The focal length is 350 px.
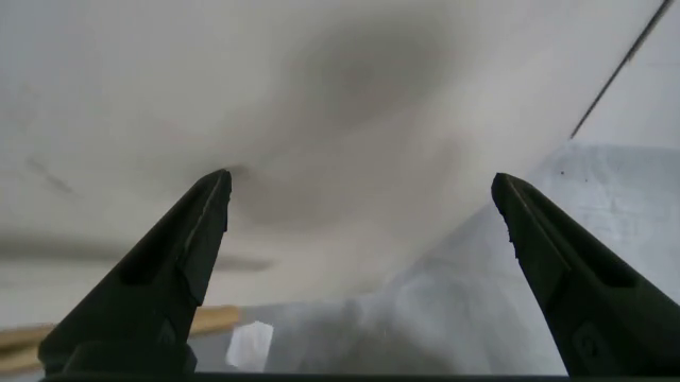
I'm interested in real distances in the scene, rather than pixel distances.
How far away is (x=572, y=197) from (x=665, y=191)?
5.41 inches

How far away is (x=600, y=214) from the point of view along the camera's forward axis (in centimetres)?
60.4

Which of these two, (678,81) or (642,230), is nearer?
(678,81)

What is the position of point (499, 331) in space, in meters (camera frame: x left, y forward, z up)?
(-0.288, 0.615, -0.254)

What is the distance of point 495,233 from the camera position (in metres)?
0.658

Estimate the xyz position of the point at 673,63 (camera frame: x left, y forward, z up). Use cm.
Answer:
(-32.8, 33.8, 12.5)

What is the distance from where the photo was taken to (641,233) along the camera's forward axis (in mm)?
579

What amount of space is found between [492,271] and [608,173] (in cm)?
26.9

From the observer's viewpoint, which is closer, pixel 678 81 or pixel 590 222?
pixel 678 81

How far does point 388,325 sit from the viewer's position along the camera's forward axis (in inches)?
27.15

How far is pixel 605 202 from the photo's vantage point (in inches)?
23.90

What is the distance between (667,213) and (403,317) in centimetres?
48.5

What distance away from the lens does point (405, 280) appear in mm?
701

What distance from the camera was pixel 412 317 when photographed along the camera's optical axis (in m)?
0.677

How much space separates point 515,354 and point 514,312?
0.231 feet

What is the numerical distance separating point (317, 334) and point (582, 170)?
61.2 centimetres

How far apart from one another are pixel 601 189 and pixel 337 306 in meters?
0.547

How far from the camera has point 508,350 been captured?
0.603 meters

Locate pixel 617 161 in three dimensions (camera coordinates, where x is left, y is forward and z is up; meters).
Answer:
(-0.502, 0.617, 0.050)

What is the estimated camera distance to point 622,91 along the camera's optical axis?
39.8 centimetres
